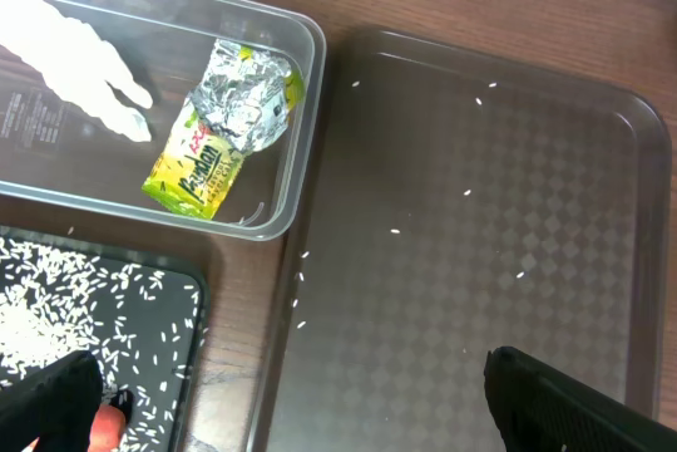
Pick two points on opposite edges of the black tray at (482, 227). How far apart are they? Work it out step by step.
Real size: about 30.5 cm
Edge pixels: (291, 235), (662, 310)
Apparent size = sqrt((662 - 291)^2 + (310 - 235)^2) = 379 px
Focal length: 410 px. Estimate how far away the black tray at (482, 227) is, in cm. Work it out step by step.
Distance = focal length * real size / apparent size = 410 * 30.5 / 379 = 33.0 cm
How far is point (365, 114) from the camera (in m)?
0.324
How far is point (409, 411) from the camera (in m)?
0.298
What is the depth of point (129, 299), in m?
0.289
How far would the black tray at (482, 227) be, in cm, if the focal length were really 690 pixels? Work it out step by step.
Distance = focal length * real size / apparent size = 690 * 30.5 / 379 = 55.5 cm
